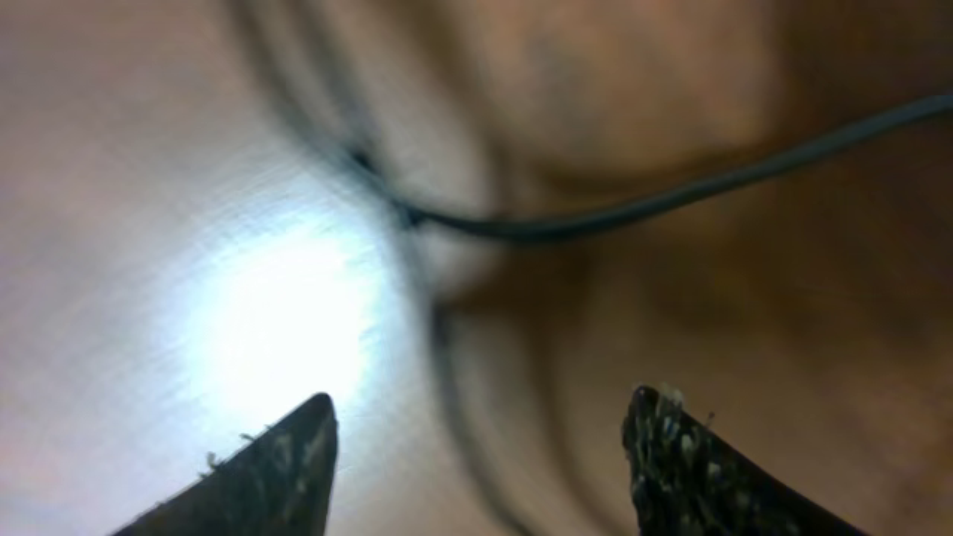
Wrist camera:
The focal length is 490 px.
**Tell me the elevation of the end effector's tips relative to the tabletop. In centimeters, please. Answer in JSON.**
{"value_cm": 3.2}

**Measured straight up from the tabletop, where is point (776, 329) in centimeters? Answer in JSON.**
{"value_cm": 0.0}

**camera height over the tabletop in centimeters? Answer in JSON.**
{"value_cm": 11.7}

